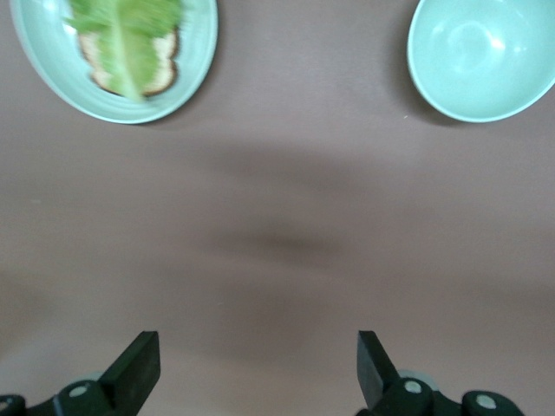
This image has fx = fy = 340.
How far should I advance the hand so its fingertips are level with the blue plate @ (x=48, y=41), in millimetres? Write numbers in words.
Two hundred one millimetres

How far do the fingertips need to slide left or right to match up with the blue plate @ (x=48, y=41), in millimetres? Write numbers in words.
Two hundred twenty-nine millimetres to the left

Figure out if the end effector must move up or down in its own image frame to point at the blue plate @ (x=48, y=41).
Up

